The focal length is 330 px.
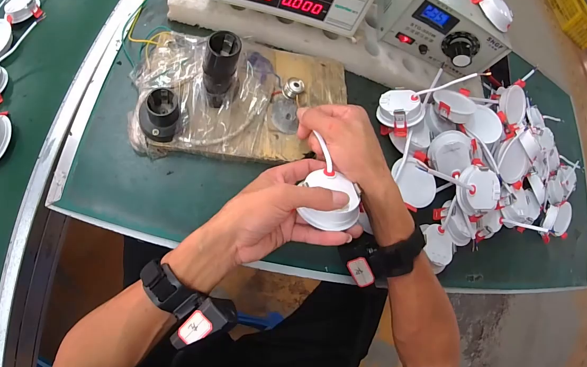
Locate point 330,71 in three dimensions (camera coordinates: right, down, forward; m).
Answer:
(0.056, -0.158, 0.448)

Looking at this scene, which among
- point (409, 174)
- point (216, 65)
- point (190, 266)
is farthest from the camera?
point (409, 174)

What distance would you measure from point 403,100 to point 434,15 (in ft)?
0.442

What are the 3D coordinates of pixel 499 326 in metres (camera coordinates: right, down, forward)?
(1.233, 0.856, 1.493)

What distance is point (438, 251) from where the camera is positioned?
412mm

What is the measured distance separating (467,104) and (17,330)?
722 millimetres

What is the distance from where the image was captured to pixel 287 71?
0.426 m

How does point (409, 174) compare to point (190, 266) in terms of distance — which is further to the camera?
point (409, 174)

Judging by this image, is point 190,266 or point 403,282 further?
point 403,282

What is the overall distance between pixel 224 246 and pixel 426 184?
0.290 meters

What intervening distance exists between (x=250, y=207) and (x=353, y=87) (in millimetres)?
276

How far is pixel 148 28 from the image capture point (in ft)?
1.328

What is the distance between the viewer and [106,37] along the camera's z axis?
383 mm

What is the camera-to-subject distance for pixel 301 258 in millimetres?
381

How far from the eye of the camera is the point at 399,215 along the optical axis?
0.330 meters

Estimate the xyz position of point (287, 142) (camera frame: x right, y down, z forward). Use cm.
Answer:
(-0.7, -5.0, 40.1)

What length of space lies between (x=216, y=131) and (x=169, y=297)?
196 mm

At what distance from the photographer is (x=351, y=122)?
0.342m

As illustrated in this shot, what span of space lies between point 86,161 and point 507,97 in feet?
2.119

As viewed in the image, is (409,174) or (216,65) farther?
(409,174)

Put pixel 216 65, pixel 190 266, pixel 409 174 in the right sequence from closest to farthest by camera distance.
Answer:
1. pixel 190 266
2. pixel 216 65
3. pixel 409 174

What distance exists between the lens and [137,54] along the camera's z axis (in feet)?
1.282

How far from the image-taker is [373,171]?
0.327 meters
